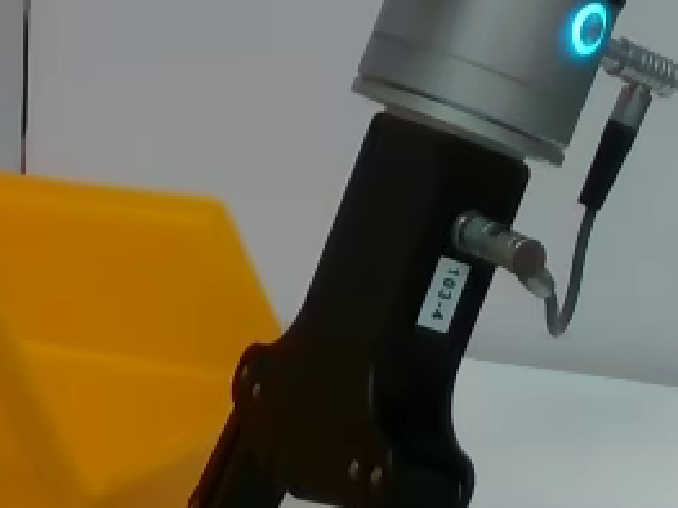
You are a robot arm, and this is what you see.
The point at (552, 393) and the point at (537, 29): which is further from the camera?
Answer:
point at (552, 393)
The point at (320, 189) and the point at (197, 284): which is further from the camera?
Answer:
point at (320, 189)
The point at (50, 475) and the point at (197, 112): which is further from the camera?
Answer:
point at (197, 112)
